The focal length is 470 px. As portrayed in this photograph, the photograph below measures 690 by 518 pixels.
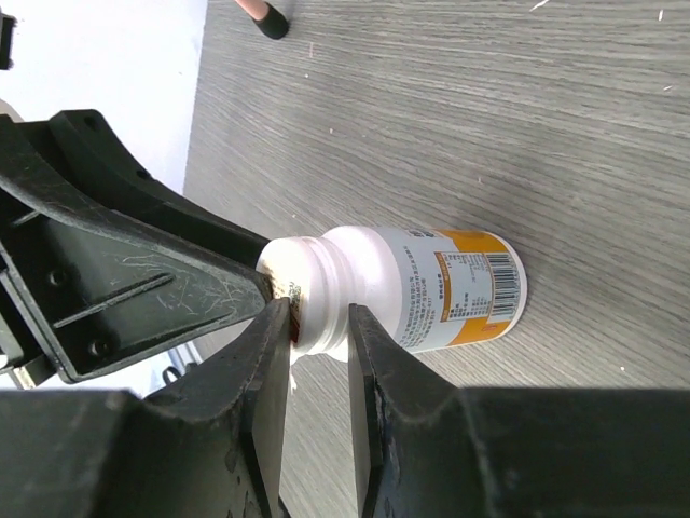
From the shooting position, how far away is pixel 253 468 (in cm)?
8.6

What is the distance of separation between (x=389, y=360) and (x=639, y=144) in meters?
0.13

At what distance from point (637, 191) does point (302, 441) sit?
0.28m

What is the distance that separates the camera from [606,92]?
0.17 m

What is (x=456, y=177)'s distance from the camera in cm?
22.8

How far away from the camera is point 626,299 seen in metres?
0.17

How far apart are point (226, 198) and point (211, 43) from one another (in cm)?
17.2

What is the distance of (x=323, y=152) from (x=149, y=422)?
291 mm

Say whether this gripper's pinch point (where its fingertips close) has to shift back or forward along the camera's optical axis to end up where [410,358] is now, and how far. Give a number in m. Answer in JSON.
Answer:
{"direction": "back", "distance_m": 0.052}

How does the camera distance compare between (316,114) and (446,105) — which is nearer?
(446,105)

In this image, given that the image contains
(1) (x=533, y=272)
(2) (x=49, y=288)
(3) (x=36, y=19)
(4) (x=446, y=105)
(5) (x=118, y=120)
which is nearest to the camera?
(2) (x=49, y=288)

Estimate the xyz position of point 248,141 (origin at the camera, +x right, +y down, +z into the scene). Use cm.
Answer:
(-8.8, -10.6, 41.8)

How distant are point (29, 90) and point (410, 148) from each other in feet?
1.55

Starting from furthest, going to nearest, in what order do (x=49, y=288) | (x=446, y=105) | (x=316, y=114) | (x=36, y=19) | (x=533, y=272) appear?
1. (x=36, y=19)
2. (x=316, y=114)
3. (x=446, y=105)
4. (x=533, y=272)
5. (x=49, y=288)

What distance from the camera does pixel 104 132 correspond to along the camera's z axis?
0.20 metres

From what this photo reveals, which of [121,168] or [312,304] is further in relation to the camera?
[121,168]

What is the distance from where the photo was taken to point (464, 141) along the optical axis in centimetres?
22.3

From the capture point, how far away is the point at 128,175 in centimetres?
19.6

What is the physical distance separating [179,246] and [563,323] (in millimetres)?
148

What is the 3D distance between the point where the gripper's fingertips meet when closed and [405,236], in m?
0.04

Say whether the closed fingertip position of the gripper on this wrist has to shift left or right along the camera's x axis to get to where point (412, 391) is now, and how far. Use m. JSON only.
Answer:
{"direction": "right", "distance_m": 0.020}

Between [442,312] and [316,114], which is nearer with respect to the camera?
[442,312]

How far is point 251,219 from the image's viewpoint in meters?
0.41

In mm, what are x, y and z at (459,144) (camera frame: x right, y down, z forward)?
(55, -55, 226)

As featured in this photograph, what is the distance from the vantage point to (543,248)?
191 mm

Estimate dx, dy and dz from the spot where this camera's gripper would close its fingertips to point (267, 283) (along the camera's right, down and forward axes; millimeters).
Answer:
(-17, -9, 9)

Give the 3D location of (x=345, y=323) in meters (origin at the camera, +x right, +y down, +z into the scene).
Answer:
(0.000, 0.020, 0.149)
